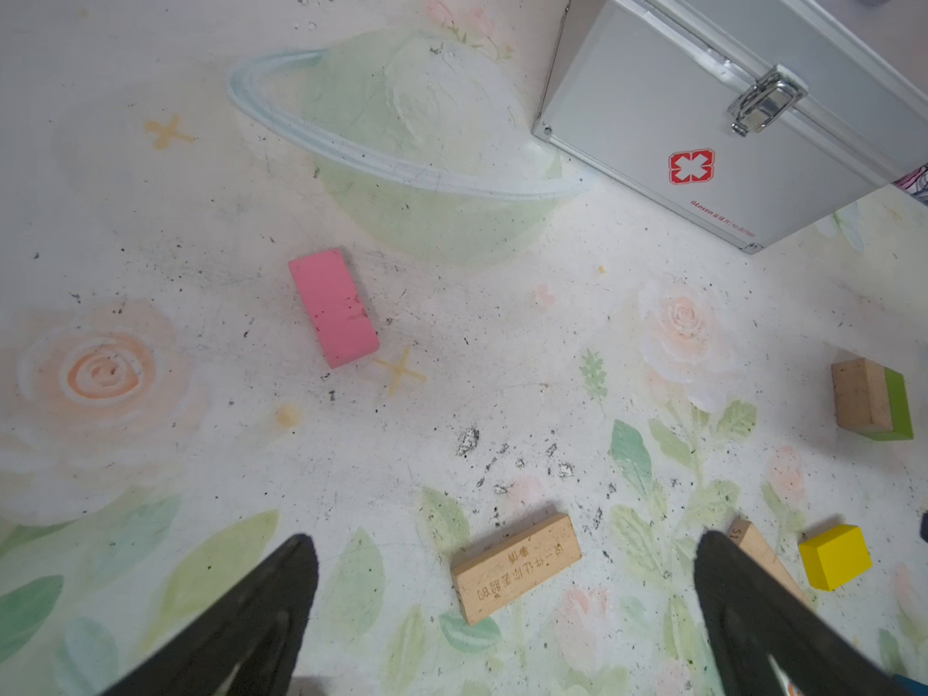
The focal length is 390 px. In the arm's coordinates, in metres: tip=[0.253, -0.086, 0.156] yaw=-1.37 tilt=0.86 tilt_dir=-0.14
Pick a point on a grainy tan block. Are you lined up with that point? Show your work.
Grainy tan block: pixel (493, 578)
Spot straight below the gripper: (412, 515)
Gap right in the image ≈ 0.045 m
Gap up in the image ≈ -0.031 m
Image right, in the arm's axes = (cos(yaw), sin(yaw)) = (cos(-1.37), sin(-1.37)) = (0.199, -0.980)
Image up, in the arm's axes = (-sin(yaw), cos(yaw)) = (0.980, 0.199)
Move = gap right · image right + gap up · image up = 0.045 · (0.199, -0.980) + (-0.031) · (0.980, 0.199) = (-0.021, -0.050) m
Goal = tip + move = (0.253, -0.086) + (-0.021, -0.050) = (0.232, -0.136) m
Distance to move = √((-0.021)² + (-0.050)²) = 0.054 m
Lined up (within 0.02 m)? 0.054 ≥ 0.02, so no
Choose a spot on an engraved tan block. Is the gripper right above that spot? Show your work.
Engraved tan block: pixel (865, 414)
Spot straight below the gripper: (412, 515)
Gap right in the image ≈ 0.399 m
Gap up in the image ≈ 0.067 m
Image right, in the arm's axes = (cos(yaw), sin(yaw)) = (cos(-1.37), sin(-1.37)) = (0.199, -0.980)
Image up, in the arm's axes = (-sin(yaw), cos(yaw)) = (0.980, 0.199)
Move = gap right · image right + gap up · image up = 0.399 · (0.199, -0.980) + 0.067 · (0.980, 0.199) = (0.145, -0.378) m
Goal = tip + move = (0.253, -0.086) + (0.145, -0.378) = (0.398, -0.464) m
Distance to move = √(0.145² + (-0.378)²) = 0.405 m
Lined up (within 0.02 m)? 0.405 ≥ 0.02, so no
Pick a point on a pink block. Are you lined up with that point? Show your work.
Pink block: pixel (327, 288)
Spot straight below the gripper: (412, 515)
Gap right in the image ≈ -0.058 m
Gap up in the image ≈ 0.116 m
Image right, in the arm's axes = (cos(yaw), sin(yaw)) = (cos(-1.37), sin(-1.37)) = (0.199, -0.980)
Image up, in the arm's axes = (-sin(yaw), cos(yaw)) = (0.980, 0.199)
Move = gap right · image right + gap up · image up = -0.058 · (0.199, -0.980) + 0.116 · (0.980, 0.199) = (0.102, 0.080) m
Goal = tip + move = (0.253, -0.086) + (0.102, 0.080) = (0.355, -0.006) m
Distance to move = √(0.102² + 0.080²) = 0.130 m
Lined up (within 0.02 m)? 0.130 ≥ 0.02, so no
